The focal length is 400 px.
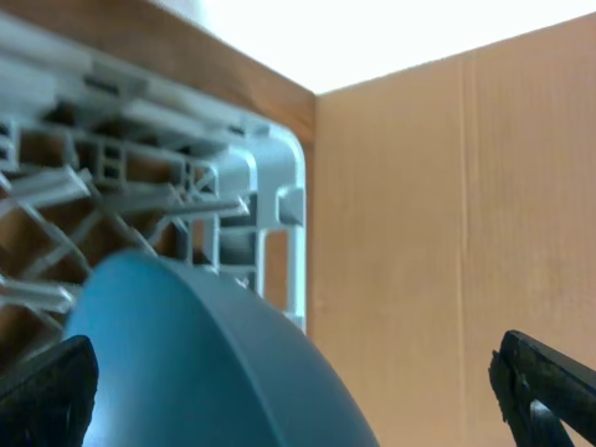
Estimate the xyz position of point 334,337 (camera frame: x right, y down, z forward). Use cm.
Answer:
(4.0, 12.4, 44.0)

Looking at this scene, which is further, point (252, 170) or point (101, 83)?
point (252, 170)

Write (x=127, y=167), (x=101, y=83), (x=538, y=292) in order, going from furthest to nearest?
(x=538, y=292)
(x=127, y=167)
(x=101, y=83)

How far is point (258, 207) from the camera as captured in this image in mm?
317

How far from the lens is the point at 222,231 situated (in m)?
0.335

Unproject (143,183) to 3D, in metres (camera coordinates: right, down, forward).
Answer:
(-0.110, -0.029, 0.283)

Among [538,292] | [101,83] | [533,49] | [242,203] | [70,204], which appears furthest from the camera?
[533,49]

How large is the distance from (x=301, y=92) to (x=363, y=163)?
0.379ft

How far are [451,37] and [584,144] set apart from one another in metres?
0.149

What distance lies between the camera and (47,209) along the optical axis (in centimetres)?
23.6

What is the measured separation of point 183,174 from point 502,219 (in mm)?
274

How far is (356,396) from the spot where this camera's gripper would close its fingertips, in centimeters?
35.7

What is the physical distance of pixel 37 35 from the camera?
0.161m

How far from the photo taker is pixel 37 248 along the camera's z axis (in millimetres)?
231

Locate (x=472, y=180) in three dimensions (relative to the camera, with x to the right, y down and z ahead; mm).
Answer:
(162, -40, 377)

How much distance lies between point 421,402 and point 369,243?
160 mm

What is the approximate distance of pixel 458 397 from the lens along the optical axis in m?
0.359

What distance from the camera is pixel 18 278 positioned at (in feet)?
0.729

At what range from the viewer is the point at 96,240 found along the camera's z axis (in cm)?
25.8

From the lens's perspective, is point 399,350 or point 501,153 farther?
point 399,350

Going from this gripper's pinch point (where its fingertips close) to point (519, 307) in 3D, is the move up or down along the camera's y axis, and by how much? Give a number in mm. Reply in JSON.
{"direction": "down", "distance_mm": 36}

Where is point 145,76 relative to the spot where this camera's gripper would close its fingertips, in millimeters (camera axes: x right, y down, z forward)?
(-74, -109, 105)

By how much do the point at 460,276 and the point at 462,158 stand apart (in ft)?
0.365

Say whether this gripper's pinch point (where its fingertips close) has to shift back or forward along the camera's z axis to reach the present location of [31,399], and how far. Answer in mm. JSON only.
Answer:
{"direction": "back", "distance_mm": 23}

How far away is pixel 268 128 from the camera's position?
0.280 metres

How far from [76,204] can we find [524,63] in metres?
0.382

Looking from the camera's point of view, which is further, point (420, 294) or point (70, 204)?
point (420, 294)
